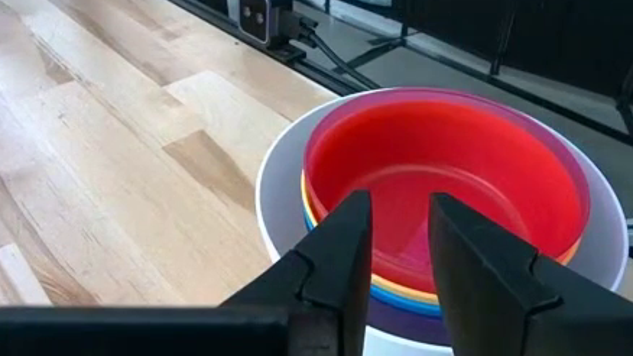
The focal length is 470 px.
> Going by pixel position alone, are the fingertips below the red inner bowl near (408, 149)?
yes
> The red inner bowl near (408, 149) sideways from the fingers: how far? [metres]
0.015 to the right
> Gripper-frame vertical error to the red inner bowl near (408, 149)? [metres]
0.038 down
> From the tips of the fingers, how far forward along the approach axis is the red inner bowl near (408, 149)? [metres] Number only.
0.143
